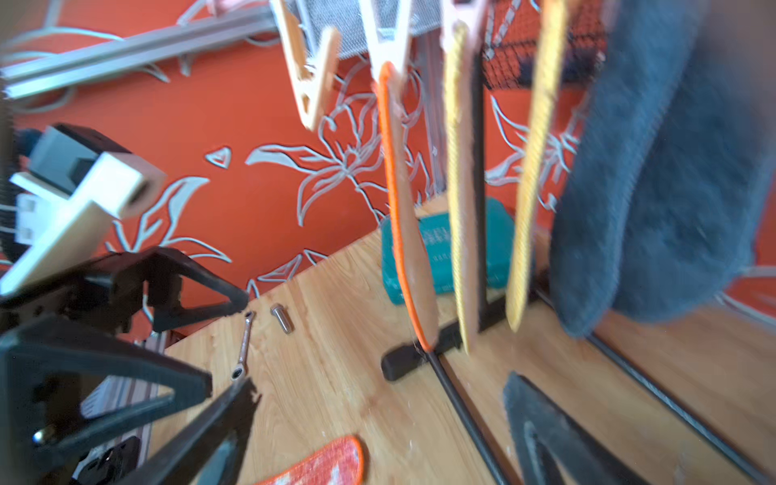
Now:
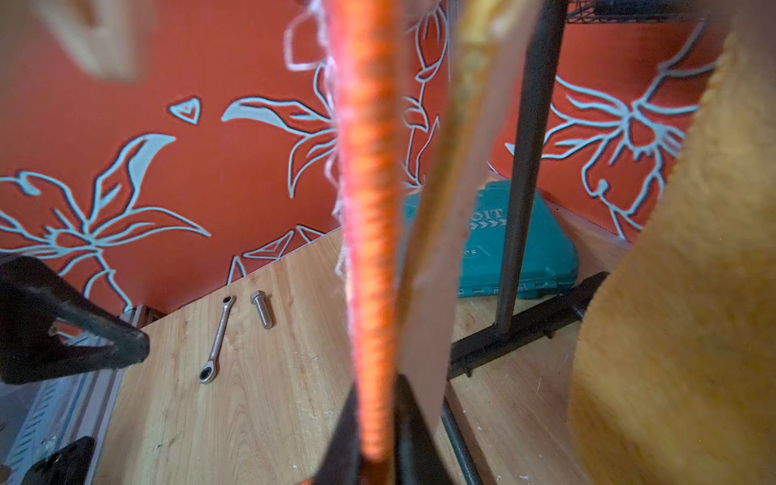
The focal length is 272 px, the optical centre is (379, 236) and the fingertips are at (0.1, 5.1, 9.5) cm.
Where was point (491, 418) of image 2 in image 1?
[477, 377]
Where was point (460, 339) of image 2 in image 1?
[446, 322]
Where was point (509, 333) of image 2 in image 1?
[485, 313]
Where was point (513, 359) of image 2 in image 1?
[492, 333]
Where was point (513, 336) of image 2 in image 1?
[489, 316]
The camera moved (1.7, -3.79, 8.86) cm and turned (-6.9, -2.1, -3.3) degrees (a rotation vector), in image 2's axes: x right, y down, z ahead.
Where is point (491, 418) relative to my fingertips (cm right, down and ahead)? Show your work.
Same point in image 1: (477, 377)
Lens distortion: small
Without the rotation = (477, 377) rotated by (6.9, 2.1, 3.3) degrees = (476, 345)
Shift in y = 345 - 418 = -73 px
Pixels from centre = 345 - 236 = 109 px
Depth = (focal length * move down - pixels from centre * move ahead) / shift = (272 * (-3.79) - 109 * 8.86) / (-73) = (-1030.88 - 965.74) / (-73) = -1996.62 / (-73) = 27.4 cm
Right of the camera: about 11.3 cm
Down from the camera: about 17.2 cm
Offset = (right, down, depth) - fingertips = (11.3, 17.2, 27.4) - (0.1, 5.1, 9.5) = (11.2, 12.1, 17.9) cm
If I closed now, would that point be between the fingertips? no
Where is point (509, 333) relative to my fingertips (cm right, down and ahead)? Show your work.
Same point in image 1: (485, 313)
Lens distortion: small
Without the rotation = (485, 313) rotated by (6.9, 2.1, 3.3) degrees = (490, 286)
Shift in y = 286 - 333 = -47 px
Pixels from centre = 286 - 236 = 50 px
Depth = (focal length * move down - pixels from centre * move ahead) / shift = (272 * (-3.79) - 50 * 8.86) / (-47) = (-1030.88 - 443) / (-47) = -1473.88 / (-47) = 31.4 cm
Right of the camera: about 14.9 cm
Down from the camera: about 10.4 cm
Offset = (right, down, depth) - fingertips = (14.9, 10.4, 31.4) - (0.1, 5.1, 9.5) = (14.8, 5.3, 21.9) cm
If I closed now, would that point be between the fingertips? no
